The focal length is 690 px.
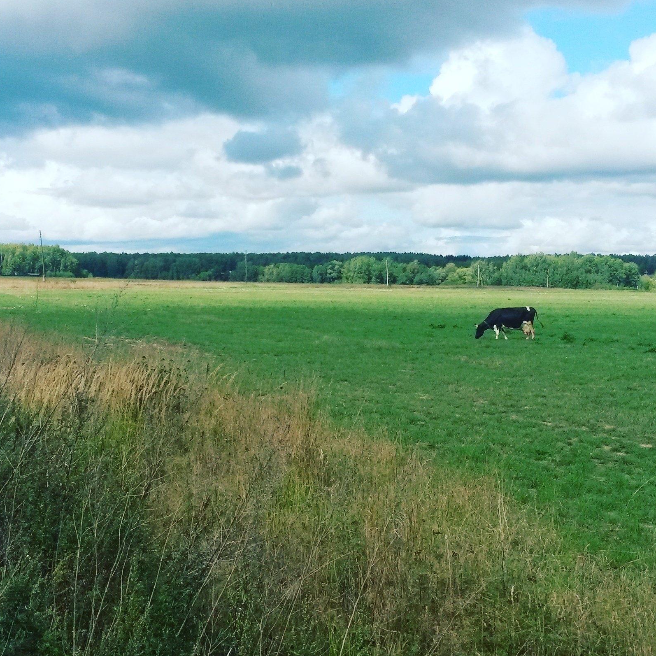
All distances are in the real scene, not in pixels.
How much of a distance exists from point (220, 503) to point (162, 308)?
4316 cm

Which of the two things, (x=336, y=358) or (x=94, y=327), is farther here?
(x=94, y=327)

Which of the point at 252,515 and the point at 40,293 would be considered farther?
the point at 40,293

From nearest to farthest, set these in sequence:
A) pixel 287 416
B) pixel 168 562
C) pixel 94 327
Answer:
pixel 168 562 → pixel 287 416 → pixel 94 327

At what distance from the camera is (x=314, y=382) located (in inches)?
545

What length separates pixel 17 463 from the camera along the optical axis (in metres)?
5.58

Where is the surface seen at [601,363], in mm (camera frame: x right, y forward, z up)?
(8778, 22171, -1144)

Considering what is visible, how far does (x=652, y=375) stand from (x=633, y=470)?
1092 cm

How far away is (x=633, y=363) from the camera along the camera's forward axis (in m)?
22.1

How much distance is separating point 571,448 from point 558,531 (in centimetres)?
437

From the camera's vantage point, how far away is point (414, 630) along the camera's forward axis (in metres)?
4.56

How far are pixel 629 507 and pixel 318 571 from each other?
4872 mm

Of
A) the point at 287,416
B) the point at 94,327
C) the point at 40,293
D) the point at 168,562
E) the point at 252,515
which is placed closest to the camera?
the point at 168,562

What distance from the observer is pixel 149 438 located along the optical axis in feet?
24.8

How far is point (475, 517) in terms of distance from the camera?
6.62m

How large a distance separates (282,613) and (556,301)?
7017 centimetres

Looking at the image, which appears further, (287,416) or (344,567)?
(287,416)

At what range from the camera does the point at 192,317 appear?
39.8m

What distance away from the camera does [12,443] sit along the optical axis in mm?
5778

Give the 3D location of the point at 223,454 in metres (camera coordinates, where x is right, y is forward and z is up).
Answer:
(-1.16, 7.70, -1.40)

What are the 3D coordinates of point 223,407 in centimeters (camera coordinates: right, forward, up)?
(-148, 987, -113)

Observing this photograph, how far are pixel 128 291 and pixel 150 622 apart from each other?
2915 inches

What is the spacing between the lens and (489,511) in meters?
6.86
